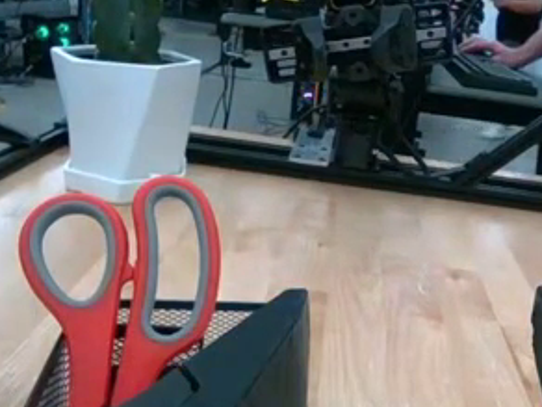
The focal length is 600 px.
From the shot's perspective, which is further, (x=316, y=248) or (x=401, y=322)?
(x=316, y=248)

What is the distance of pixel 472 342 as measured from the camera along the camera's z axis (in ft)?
1.46

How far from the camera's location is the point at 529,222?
705 millimetres

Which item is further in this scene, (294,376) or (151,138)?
(151,138)

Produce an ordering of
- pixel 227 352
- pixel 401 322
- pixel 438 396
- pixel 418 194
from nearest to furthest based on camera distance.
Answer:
pixel 227 352 < pixel 438 396 < pixel 401 322 < pixel 418 194

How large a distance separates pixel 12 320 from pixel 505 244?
0.48 meters

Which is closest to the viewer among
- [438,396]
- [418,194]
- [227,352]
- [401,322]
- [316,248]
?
[227,352]

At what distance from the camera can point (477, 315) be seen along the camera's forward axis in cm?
48.4

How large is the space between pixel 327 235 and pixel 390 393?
0.25 m

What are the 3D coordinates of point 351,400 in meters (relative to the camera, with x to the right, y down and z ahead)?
(0.051, 0.123, 0.373)

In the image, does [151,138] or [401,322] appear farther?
[151,138]

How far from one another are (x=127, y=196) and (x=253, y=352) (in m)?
0.58

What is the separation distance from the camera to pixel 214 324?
1.436 feet

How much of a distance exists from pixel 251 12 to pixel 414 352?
1.02 meters

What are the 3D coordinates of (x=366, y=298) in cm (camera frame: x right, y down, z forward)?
(8.1, 7.9, 49.7)

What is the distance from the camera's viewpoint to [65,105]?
0.63 meters

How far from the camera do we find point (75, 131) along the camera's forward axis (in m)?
0.63

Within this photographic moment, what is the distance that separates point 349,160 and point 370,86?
10.4 centimetres

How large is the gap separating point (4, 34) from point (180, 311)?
16.088ft

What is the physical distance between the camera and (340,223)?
2.109 feet

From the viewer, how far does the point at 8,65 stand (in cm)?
481.8

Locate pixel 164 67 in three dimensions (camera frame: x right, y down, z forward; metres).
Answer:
(-0.099, -0.129, 0.595)

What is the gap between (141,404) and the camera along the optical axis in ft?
0.23
